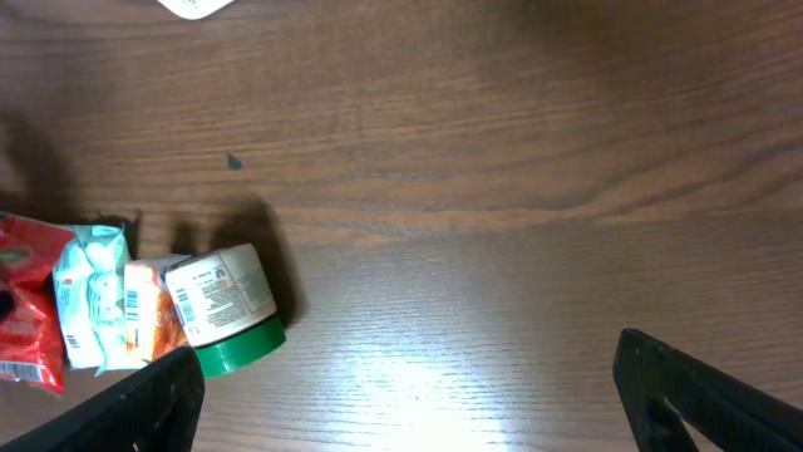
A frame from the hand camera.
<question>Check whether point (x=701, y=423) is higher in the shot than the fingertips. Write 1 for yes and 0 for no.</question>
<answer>0.</answer>
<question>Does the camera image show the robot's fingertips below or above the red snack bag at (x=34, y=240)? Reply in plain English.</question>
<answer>The robot's fingertips appear below the red snack bag at (x=34, y=240) in the camera image.</answer>
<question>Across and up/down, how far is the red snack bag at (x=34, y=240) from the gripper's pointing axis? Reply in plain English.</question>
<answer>Aligning the claw with the red snack bag at (x=34, y=240) in the gripper frame takes 30.9 cm left and 8.3 cm down.</answer>
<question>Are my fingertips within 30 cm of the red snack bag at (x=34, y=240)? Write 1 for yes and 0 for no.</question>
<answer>0</answer>
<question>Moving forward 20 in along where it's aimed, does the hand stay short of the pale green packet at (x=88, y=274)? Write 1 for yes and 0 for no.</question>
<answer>0</answer>
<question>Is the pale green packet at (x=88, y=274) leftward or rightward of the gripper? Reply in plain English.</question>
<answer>The side of the gripper that the pale green packet at (x=88, y=274) is on is the left.</answer>
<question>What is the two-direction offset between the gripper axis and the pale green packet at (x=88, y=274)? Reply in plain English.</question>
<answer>The sideways and vertical offset from the gripper's axis to the pale green packet at (x=88, y=274) is 26.4 cm left and 11.0 cm down.</answer>
